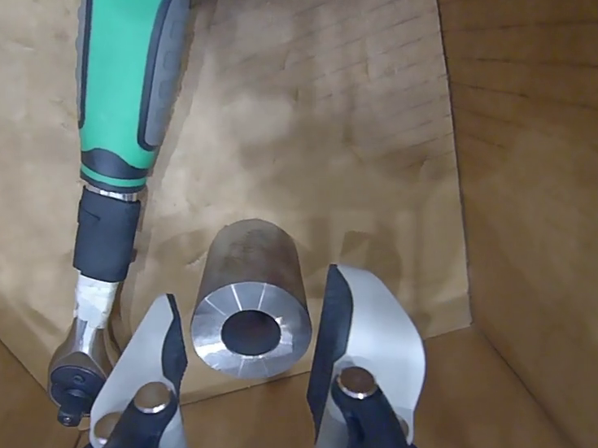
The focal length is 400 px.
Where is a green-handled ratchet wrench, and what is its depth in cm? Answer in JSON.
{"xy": [129, 54], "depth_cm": 10.8}
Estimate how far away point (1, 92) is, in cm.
13.3
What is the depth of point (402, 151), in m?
0.145
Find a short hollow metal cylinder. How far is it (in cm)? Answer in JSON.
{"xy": [250, 328], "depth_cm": 13.0}
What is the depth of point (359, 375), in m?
0.087
